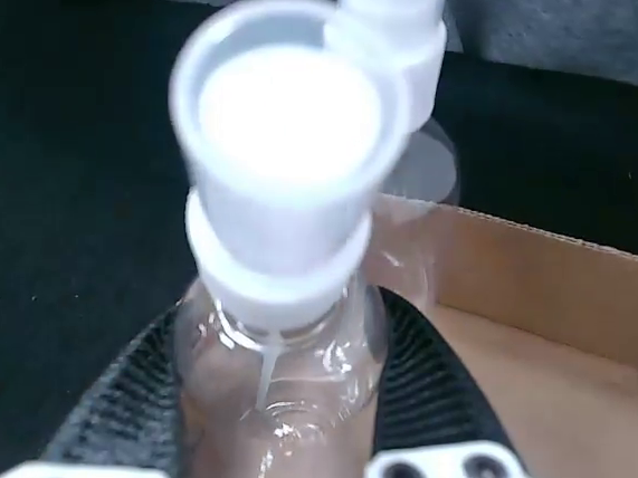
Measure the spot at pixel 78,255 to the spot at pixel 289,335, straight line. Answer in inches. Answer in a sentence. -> The distance from the spot at pixel 78,255 to the spot at pixel 289,335 is 7.0 inches.
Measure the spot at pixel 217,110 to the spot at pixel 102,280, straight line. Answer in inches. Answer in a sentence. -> The distance from the spot at pixel 217,110 to the spot at pixel 102,280 is 7.4 inches.
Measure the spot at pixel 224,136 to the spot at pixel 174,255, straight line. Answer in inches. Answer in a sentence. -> The distance from the spot at pixel 224,136 to the spot at pixel 174,255 is 7.2 inches.
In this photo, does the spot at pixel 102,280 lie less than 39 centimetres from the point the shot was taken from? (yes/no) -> yes
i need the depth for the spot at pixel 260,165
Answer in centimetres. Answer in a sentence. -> In this image, the depth of the spot at pixel 260,165 is roughly 6.5 centimetres.
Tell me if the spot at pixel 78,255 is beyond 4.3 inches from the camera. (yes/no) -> yes
